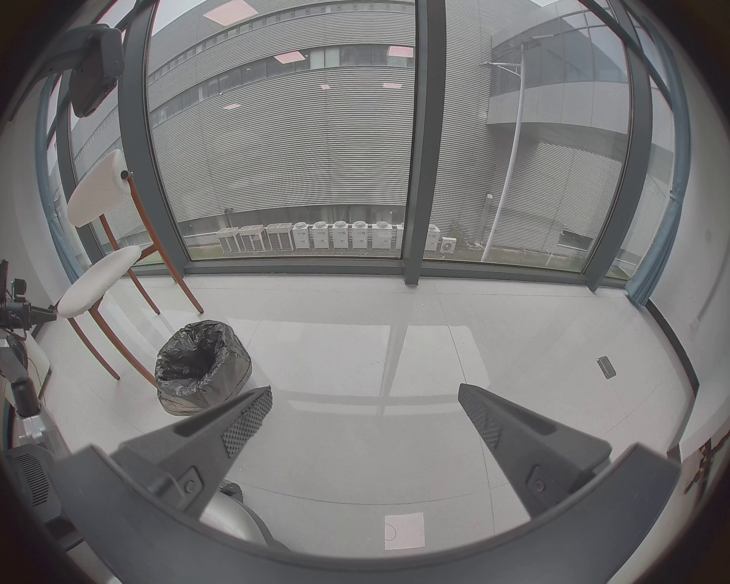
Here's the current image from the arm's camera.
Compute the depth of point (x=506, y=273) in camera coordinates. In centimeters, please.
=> Approximately 64 cm
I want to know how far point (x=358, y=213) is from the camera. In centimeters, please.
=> Approximately 60 cm
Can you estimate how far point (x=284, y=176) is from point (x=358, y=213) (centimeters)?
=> Approximately 26 cm
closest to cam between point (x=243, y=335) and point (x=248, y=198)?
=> Point (x=243, y=335)
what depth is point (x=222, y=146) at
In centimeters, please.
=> Approximately 44 cm
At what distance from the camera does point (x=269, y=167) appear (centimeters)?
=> Approximately 50 cm
